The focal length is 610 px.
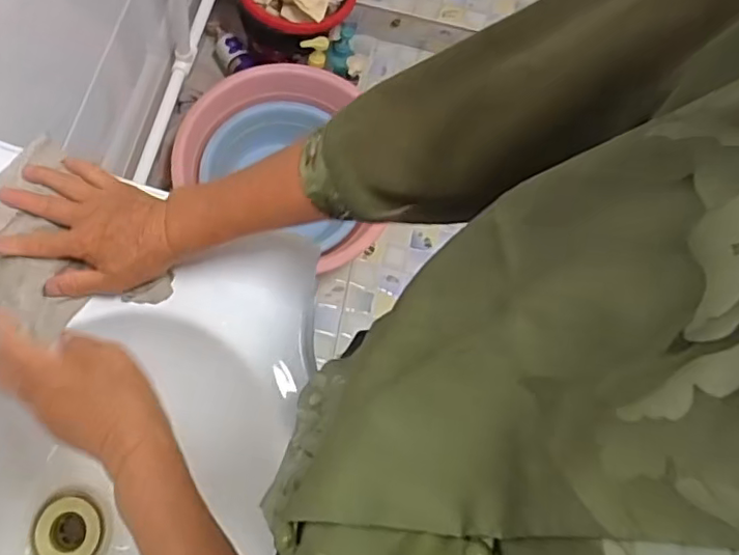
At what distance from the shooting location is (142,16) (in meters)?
1.018

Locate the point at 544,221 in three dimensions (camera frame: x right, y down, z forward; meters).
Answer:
(0.060, -0.022, 0.235)

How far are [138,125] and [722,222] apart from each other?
114.2 cm

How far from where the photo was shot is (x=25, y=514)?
55.6 centimetres

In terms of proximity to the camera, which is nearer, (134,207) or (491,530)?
(491,530)

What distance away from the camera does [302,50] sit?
1204 millimetres

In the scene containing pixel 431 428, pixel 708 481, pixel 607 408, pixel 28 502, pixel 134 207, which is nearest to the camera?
pixel 708 481

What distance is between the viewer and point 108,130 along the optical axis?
1.111 m

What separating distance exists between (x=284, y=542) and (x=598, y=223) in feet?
0.576

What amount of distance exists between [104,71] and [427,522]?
1074mm

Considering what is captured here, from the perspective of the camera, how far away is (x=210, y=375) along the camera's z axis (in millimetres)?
513

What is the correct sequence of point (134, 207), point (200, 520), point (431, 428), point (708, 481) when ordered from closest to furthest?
point (708, 481)
point (431, 428)
point (200, 520)
point (134, 207)

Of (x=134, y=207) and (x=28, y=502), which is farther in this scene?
(x=28, y=502)

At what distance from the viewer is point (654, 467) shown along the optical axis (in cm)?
18.6

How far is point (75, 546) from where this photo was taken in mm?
577

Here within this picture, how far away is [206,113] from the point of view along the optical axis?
1.198 m

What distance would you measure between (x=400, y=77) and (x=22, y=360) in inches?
11.72

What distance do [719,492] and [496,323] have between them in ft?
0.279

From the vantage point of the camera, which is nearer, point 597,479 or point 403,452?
point 597,479

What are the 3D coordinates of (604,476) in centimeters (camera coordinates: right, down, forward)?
(6.2, 5.4, 19.3)

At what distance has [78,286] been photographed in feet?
1.584

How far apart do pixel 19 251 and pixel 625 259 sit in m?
0.464

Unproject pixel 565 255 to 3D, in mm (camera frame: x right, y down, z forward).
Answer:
(64, -9, 228)
